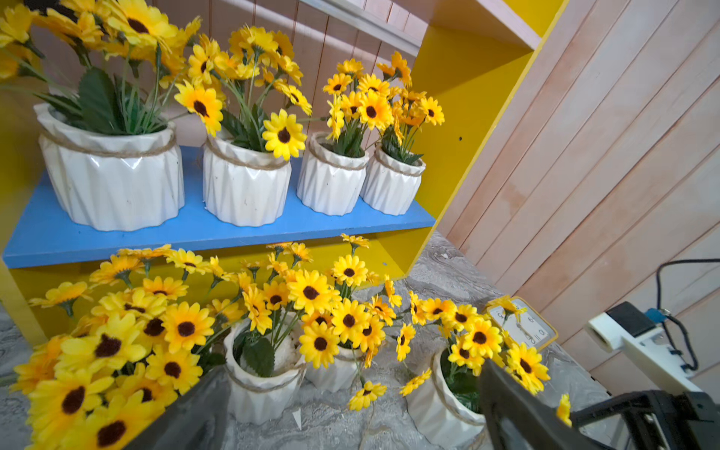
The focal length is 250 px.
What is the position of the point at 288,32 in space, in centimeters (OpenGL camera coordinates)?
(-12.4, 35.4, -48.1)

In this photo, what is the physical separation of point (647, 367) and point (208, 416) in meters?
0.38

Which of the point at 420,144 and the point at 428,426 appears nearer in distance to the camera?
the point at 428,426

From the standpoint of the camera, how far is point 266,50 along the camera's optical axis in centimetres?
24.8

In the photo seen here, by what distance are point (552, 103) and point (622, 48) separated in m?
0.12

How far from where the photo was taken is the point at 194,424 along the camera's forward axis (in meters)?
0.07

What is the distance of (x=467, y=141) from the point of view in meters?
0.39

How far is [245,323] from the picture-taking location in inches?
10.41

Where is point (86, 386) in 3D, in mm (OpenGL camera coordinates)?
(-139, -76, -131)

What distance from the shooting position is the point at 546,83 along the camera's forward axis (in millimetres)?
581

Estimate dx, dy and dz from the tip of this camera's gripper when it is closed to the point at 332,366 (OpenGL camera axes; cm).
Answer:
(-2.5, -9.8, -19.7)

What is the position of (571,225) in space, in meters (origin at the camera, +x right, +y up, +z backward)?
(0.489, 0.009, -0.564)

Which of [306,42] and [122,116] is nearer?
[122,116]

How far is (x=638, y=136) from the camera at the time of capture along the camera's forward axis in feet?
1.56

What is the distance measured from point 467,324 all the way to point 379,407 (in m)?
0.16

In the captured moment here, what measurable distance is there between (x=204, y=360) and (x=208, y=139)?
192mm

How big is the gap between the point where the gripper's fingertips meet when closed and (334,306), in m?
0.13

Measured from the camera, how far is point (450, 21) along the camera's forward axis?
0.35 meters

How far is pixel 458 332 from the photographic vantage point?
27.1 centimetres

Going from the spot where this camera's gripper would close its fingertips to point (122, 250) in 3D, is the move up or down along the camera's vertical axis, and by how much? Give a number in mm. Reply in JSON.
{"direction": "up", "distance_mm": 36}

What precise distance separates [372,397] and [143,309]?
0.631ft

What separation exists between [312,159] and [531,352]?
30.9 cm

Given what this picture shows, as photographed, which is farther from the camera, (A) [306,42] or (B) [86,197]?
(A) [306,42]

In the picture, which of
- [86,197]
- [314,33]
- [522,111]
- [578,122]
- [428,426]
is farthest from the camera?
[522,111]

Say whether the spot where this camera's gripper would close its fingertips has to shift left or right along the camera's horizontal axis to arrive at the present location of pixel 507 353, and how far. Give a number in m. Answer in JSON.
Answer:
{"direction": "right", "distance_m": 0.152}

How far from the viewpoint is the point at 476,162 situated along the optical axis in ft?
2.37

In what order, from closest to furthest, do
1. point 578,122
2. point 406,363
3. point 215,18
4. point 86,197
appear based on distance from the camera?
point 86,197, point 406,363, point 215,18, point 578,122
